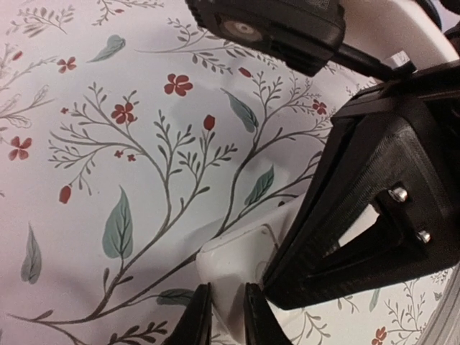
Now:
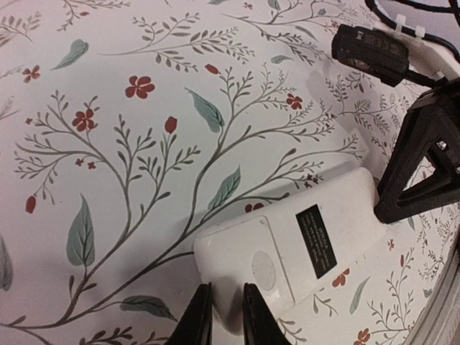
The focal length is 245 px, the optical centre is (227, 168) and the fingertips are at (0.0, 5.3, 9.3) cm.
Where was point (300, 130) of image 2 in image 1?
[325, 134]
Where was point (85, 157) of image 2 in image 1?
[125, 149]
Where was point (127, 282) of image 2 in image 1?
[165, 275]
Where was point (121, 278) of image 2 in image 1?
[159, 271]
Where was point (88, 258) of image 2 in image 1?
[126, 250]
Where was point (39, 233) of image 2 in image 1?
[74, 224]
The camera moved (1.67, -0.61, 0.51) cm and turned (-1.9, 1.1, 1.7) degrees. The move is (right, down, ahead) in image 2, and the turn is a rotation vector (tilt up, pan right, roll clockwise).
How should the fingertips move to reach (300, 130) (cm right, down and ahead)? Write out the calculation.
Match in image 1: (325, 134)
Lens distortion: too large to triangulate
Depth ≈ 16.0 cm
Right of the camera ≈ 4.9 cm
Down from the camera ≈ -2.6 cm
Offset = (right, down, depth) - fingertips = (4.9, -2.6, 16.0) - (0.0, 5.3, 9.3) = (4.9, -7.9, 6.7) cm
Between the fingers? no
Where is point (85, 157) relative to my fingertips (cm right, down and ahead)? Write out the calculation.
Match in image 1: (125, 149)
Lens distortion: too large to triangulate
Depth ≈ 10.5 cm
Right of the camera ≈ -6.9 cm
Down from the camera ≈ -0.6 cm
Offset = (right, down, depth) - fingertips = (-6.9, -0.6, 10.5) - (0.0, 5.3, 9.3) = (-6.9, -5.9, 1.2) cm
Between the fingers? no
